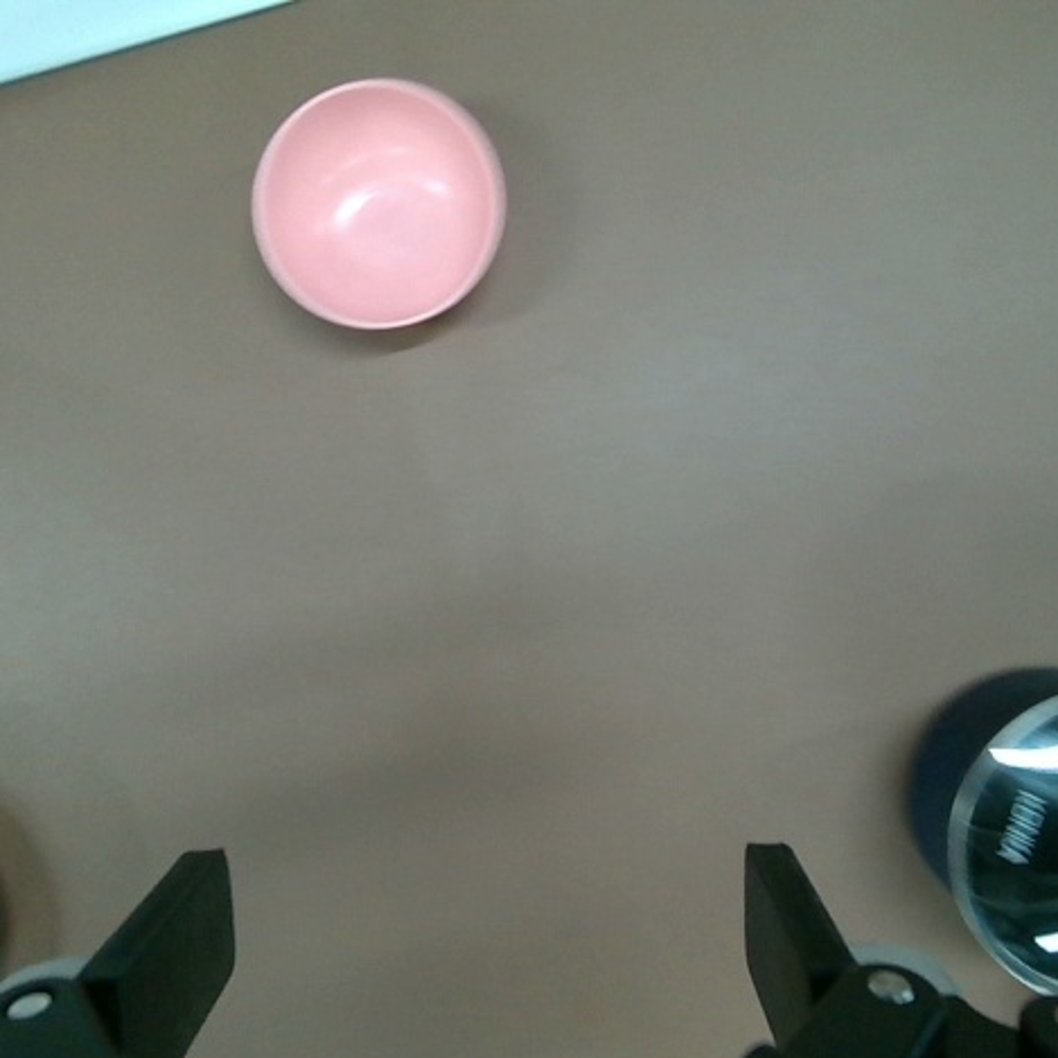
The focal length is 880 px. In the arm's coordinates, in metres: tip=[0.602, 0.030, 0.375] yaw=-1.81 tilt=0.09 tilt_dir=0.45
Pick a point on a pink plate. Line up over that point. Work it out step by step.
Pink plate: pixel (377, 197)
Where the gripper would land: (560, 613)
Offset right in the picture: about -0.103 m
Offset up in the picture: about 0.249 m
Picture right, in the arm's axes = (cos(yaw), sin(yaw)) = (cos(-1.81), sin(-1.81)) = (-0.237, -0.972)
Picture up, in the arm's axes = (-sin(yaw), cos(yaw)) = (0.972, -0.237)
Move = offset right * picture right + offset up * picture up = -0.103 * (-0.237, -0.972) + 0.249 * (0.972, -0.237) = (0.266, 0.041) m
Goal = tip + move = (0.602, 0.030) + (0.266, 0.041) = (0.868, 0.071) m
Length of the move = sqrt(0.266^2 + 0.041^2) = 0.269 m
Lined up to begin with (within 0.02 m)? 0.269 >= 0.02, so no
